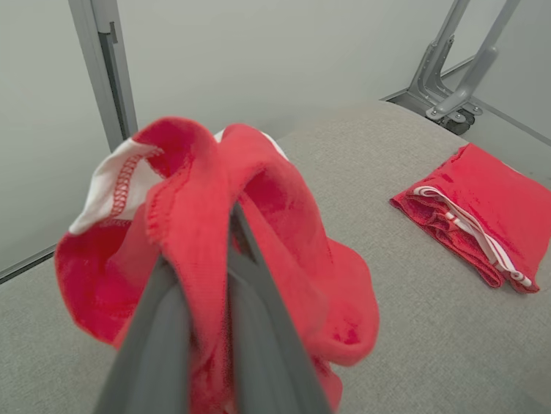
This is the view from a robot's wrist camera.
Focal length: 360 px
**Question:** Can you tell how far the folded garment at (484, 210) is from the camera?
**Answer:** roughly 488 millimetres

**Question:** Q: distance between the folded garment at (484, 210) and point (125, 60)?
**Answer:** roughly 558 millimetres

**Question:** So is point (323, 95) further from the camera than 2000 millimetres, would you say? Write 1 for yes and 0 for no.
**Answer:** 0

